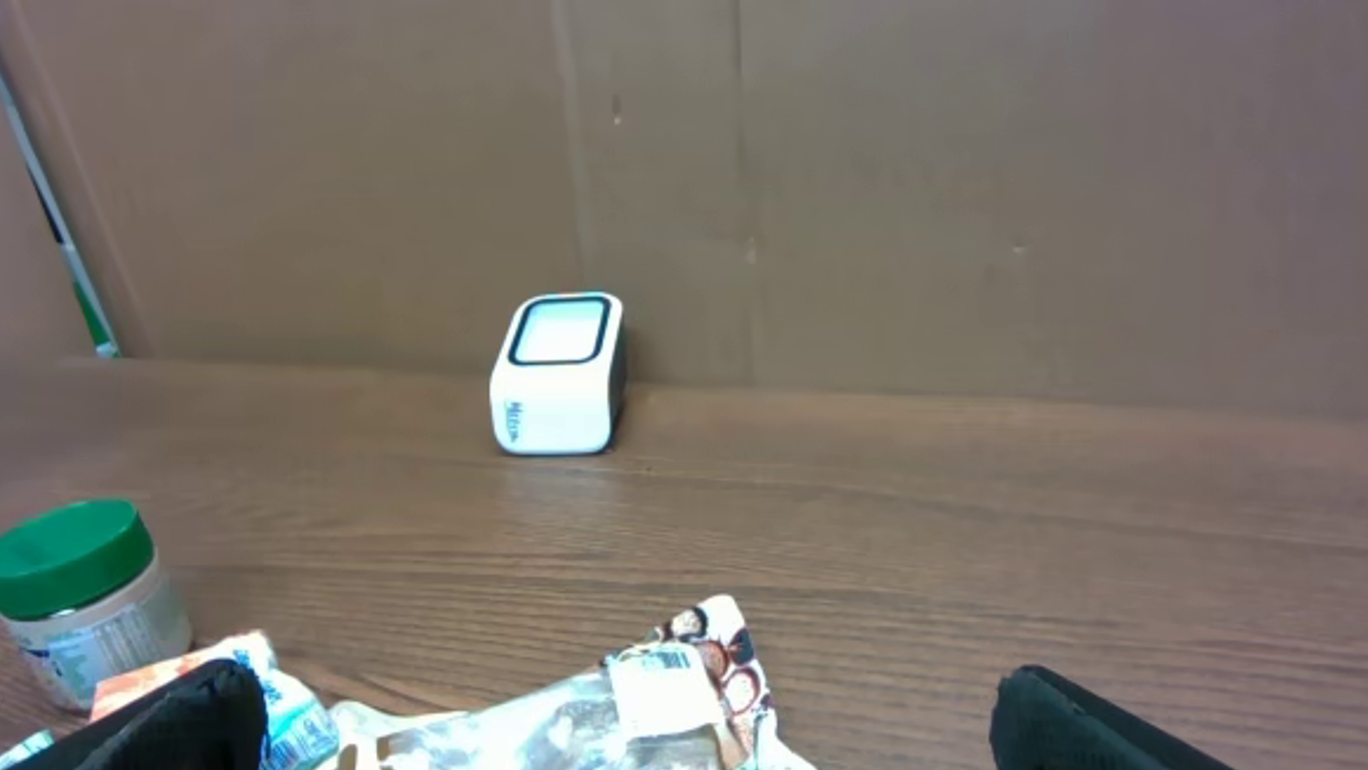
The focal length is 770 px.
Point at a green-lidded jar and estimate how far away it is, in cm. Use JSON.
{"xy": [83, 596], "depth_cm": 34.4}
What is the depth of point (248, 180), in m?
0.773
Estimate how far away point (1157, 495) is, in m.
0.442
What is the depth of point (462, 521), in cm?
49.9
